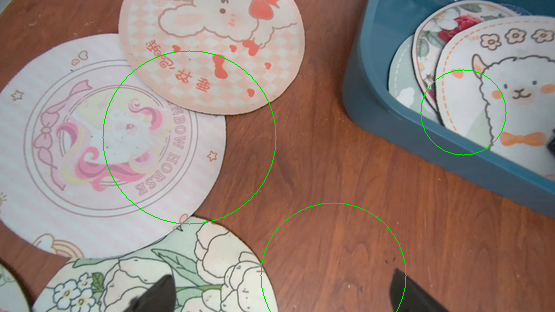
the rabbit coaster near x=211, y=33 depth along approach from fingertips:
18.0 centimeters
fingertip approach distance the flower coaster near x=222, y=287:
4.7 centimeters
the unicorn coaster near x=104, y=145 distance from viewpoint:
17.7 centimeters
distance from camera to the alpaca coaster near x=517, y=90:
24.6 centimeters
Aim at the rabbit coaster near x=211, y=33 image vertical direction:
up
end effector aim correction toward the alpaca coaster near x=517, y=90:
right 26.2 centimeters, up 3.9 centimeters
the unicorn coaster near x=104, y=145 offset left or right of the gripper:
left 14.7 centimeters
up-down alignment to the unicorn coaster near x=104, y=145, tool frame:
up 1.5 centimeters
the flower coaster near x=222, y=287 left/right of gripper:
left
